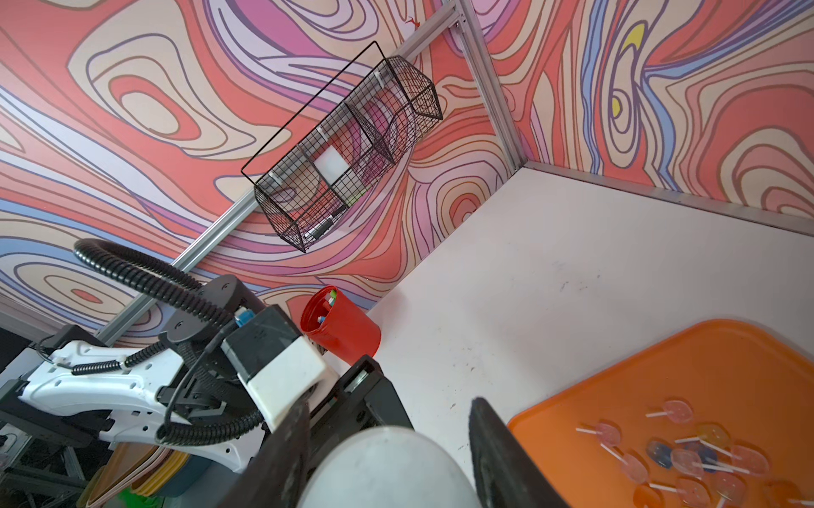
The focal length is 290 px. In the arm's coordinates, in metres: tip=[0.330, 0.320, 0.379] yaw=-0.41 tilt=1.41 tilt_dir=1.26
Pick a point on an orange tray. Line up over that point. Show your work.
Orange tray: pixel (682, 367)
Where the gripper would land: (395, 416)
Error right in the image ≈ 0.183 m
Error up in the image ≈ 0.148 m
Image right, in the arm's axes = (cos(yaw), sin(yaw)) = (cos(-0.41), sin(-0.41)) = (0.917, -0.399)
Image up, in the arm's axes = (-sin(yaw), cos(yaw)) = (0.399, 0.917)
Move = error right * image right + error up * image up = 0.183 * (0.917, -0.399) + 0.148 * (0.399, 0.917) = (0.227, 0.063) m
New position = tip + move = (0.330, 0.320) + (0.227, 0.063) = (0.557, 0.383) m
Length of the move = sqrt(0.227^2 + 0.063^2) = 0.236 m
Already lined up (within 0.02 m)? 0.236 >= 0.02, so no
